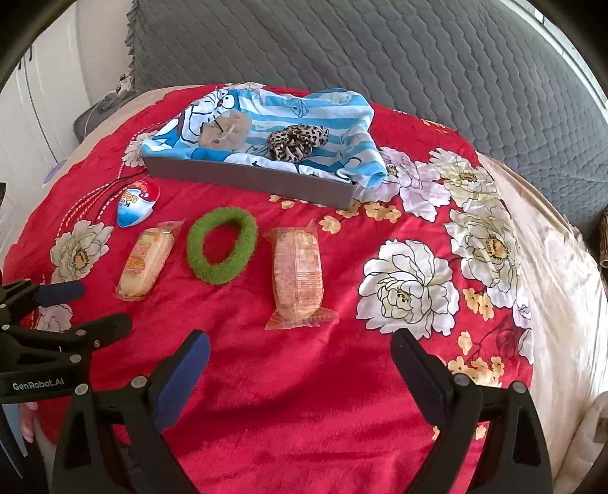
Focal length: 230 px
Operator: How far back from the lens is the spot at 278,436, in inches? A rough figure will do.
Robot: Roughly 5 inches from the viewpoint.
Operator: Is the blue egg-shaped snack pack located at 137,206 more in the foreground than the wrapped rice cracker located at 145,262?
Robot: no
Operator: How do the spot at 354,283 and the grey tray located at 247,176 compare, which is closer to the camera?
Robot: Should be the spot at 354,283.
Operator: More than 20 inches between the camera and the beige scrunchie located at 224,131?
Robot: no
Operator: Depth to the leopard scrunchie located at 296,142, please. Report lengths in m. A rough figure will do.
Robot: 0.23 metres, roughly.
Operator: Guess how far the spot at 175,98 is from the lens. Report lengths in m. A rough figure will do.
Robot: That's 0.36 metres.
